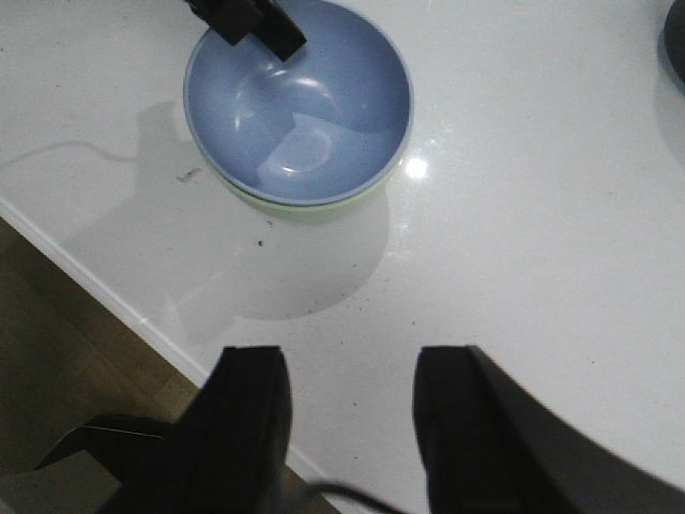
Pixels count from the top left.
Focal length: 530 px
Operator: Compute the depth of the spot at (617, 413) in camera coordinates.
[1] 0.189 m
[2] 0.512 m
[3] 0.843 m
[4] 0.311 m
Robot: [4]
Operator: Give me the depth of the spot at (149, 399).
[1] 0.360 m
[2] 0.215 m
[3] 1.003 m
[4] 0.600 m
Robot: [3]
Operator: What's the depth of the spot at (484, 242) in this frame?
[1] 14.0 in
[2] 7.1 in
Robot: [1]
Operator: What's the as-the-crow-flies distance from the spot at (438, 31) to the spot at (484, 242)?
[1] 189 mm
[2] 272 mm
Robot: [1]
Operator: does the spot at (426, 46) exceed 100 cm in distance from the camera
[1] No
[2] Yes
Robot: [1]
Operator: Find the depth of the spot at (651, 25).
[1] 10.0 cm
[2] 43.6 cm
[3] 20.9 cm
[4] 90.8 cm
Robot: [2]
